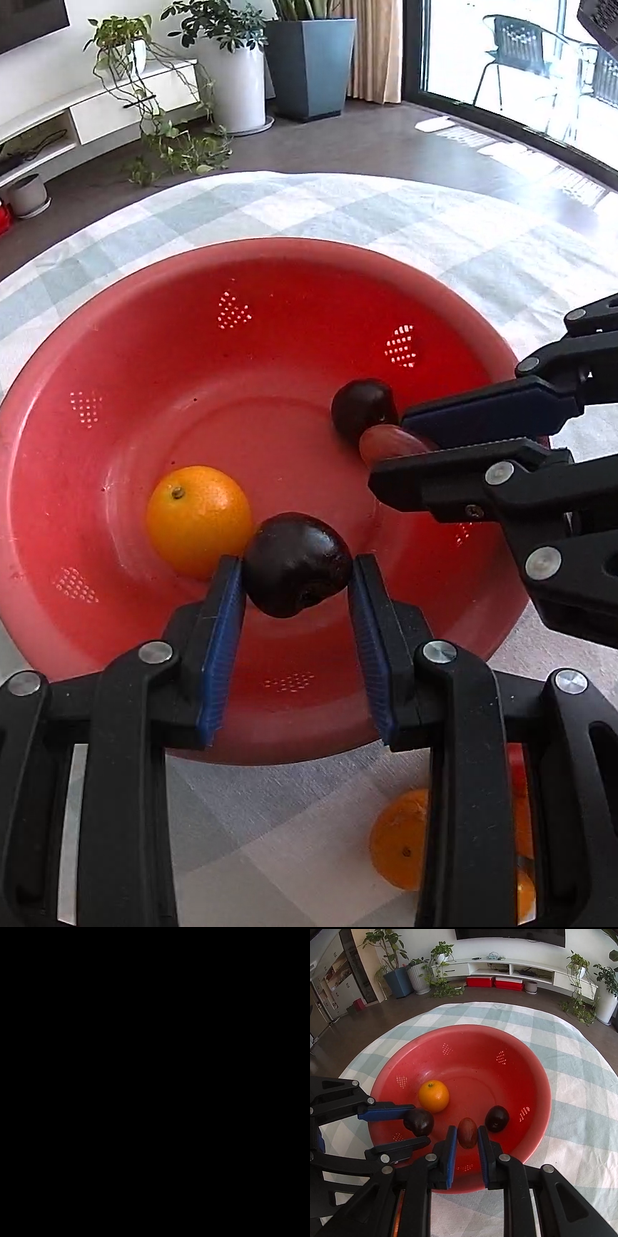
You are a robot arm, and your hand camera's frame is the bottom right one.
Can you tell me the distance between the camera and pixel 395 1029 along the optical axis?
13.28 inches

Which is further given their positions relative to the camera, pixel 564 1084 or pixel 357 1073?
pixel 357 1073

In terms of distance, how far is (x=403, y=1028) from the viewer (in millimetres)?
331

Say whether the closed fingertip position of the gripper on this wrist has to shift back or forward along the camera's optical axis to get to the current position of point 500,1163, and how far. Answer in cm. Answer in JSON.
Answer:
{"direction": "back", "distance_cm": 5.5}

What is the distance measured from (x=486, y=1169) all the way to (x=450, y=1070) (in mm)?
164

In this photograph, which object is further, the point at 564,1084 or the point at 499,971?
the point at 499,971

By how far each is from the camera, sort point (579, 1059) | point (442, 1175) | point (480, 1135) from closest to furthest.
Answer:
point (442, 1175), point (480, 1135), point (579, 1059)

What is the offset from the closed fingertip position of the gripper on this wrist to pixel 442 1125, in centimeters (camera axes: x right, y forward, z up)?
(-3.0, 4.8, -0.7)

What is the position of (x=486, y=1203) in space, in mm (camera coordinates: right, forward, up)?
(24, 114, -127)

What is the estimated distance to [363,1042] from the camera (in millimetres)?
1413

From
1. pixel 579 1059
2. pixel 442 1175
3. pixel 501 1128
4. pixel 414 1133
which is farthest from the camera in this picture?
pixel 579 1059

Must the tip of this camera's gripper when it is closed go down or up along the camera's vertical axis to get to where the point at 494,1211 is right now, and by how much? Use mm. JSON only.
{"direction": "down", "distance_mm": 89}

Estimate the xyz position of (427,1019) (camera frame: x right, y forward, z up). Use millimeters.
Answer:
(-91, 334, 161)

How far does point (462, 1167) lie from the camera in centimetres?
11.5

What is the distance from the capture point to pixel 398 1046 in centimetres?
28.8

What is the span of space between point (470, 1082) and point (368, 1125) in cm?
14.3

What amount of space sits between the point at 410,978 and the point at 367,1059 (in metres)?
2.08

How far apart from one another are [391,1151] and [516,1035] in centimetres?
27.0

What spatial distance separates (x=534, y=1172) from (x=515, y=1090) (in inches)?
4.33

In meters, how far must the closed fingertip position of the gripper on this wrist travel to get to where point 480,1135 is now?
0.03

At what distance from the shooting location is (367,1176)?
6.8 centimetres

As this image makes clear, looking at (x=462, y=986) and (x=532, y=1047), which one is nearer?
(x=532, y=1047)

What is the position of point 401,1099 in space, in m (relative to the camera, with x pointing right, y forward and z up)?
(-0.082, 0.178, -0.021)

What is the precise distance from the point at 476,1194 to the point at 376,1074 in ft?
0.86

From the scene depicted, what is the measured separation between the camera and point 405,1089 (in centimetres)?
18.7

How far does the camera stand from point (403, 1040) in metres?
0.30

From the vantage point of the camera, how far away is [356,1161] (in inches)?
2.71
